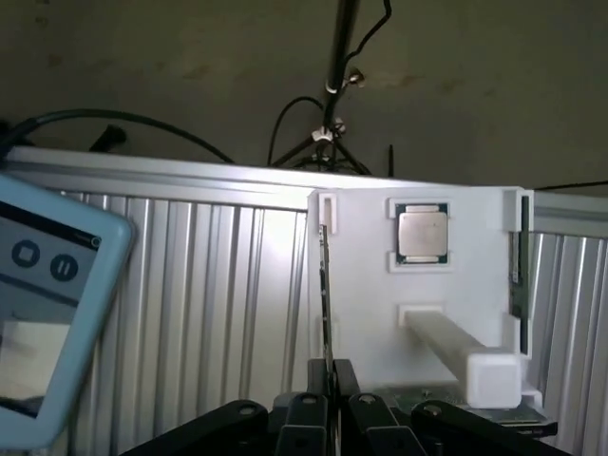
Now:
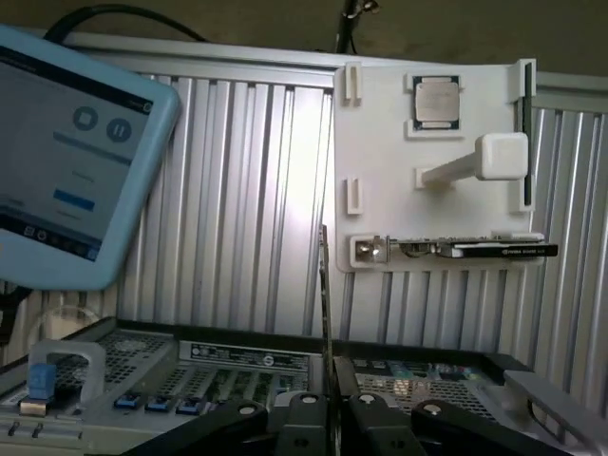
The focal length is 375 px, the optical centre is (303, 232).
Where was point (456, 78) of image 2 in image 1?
[444, 206]
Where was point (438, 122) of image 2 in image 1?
[424, 256]
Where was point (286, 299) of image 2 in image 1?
hidden
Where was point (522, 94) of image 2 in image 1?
[519, 229]
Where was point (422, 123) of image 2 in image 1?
[406, 257]
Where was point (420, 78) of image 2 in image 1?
[404, 206]
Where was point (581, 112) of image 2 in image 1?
[584, 237]
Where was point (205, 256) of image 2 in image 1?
[165, 396]
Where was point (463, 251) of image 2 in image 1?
hidden
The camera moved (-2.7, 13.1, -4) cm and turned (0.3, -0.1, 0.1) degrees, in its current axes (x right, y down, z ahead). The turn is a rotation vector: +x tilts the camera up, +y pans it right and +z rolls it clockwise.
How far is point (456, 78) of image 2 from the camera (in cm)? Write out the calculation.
Match in image 1: (444, 206)
Lens distortion: small
Without the rotation = (444, 206) rotated by (-0.3, 0.1, -0.1) degrees = (445, 208)
Disparity in y = 208 - 78 = 130 px
Pixels from centre = 208 - 232 = -24 px
Depth = (focal length × move down - pixels from centre × move ahead) / disparity = (375 × 13.1 - (-24) × (-4)) / 130 = (4912.5 - 96) / 130 = 4816.5 / 130 = 37.0 cm
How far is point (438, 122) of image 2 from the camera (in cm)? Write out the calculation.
Match in image 1: (424, 256)
Lens distortion: small
Without the rotation = (424, 256) rotated by (-0.3, 0.1, -0.1) degrees = (425, 258)
Disparity in y = 258 - 122 = 136 px
Pixels from centre = 258 - 232 = 26 px
Depth = (focal length × move down - pixels from centre × move ahead) / disparity = (375 × 13.1 - 26 × (-4)) / 136 = (4912.5 - (-104)) / 136 = 5016.5 / 136 = 36.9 cm
